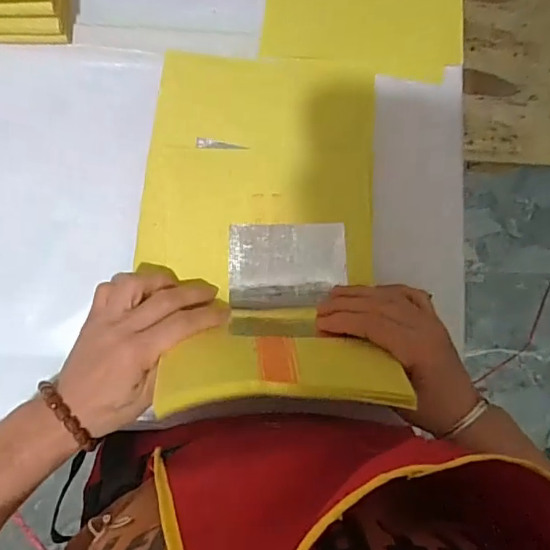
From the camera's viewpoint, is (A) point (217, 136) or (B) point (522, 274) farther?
(B) point (522, 274)

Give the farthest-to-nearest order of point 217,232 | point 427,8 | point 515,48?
point 515,48 → point 427,8 → point 217,232

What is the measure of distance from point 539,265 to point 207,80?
4.185ft

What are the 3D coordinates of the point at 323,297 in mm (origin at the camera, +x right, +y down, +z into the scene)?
(37, 17, 404)

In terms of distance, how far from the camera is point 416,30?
1.485 feet

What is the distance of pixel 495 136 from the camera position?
1.303 meters

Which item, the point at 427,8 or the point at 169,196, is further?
the point at 427,8

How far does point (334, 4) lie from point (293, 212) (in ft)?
0.601

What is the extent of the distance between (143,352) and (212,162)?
0.160m

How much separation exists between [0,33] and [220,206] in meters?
0.213

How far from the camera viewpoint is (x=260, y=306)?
15.93 inches

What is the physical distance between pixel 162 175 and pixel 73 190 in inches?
4.26

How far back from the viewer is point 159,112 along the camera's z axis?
16.20 inches

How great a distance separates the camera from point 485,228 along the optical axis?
4.659ft

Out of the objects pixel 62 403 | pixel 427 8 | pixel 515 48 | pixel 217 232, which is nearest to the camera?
pixel 62 403

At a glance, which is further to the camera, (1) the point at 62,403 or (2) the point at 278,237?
(2) the point at 278,237

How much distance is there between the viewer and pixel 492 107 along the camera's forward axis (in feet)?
4.265

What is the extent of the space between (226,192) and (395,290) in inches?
5.89

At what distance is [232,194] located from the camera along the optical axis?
1.356 ft

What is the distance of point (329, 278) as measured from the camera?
1.343ft

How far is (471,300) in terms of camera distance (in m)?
1.442

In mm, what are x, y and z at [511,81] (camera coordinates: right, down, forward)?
(599, -491, 1347)

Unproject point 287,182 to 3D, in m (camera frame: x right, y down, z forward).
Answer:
(0.010, -0.073, 0.417)
